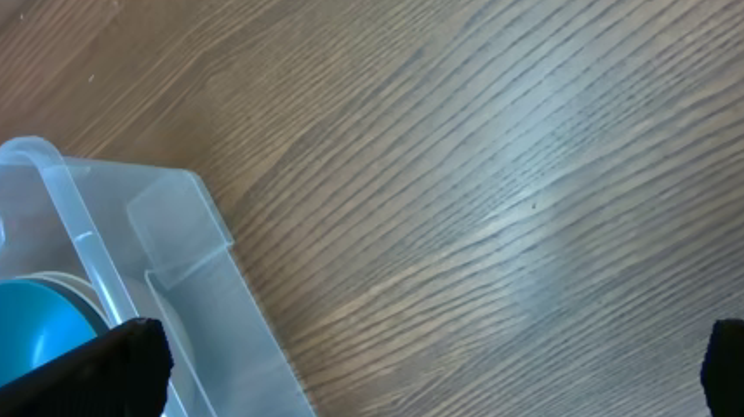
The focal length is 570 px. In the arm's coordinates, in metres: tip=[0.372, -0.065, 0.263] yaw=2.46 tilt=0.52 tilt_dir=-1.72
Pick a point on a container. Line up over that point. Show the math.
Container: at (25, 226)
Spot straight below the gripper: (551, 207)
Gap right in the image: about -0.339 m
Gap up in the image: about -0.017 m
Image right, in the arm's axes = (cos(yaw), sin(yaw)) = (cos(2.46), sin(2.46)) = (-0.777, 0.630)
Image up, in the arm's axes = (-sin(yaw), cos(yaw)) = (-0.630, -0.777)
Move = gap right * image right + gap up * image up = -0.339 * (-0.777, 0.630) + (-0.017) * (-0.630, -0.777) = (0.274, -0.200) m
Goal = tip + move = (0.372, -0.065) + (0.274, -0.200) = (0.646, -0.265) m
Length of the move = sqrt(0.274^2 + (-0.200)^2) = 0.339 m
Lined up before moving (within 0.02 m)? 0.339 >= 0.02, so no
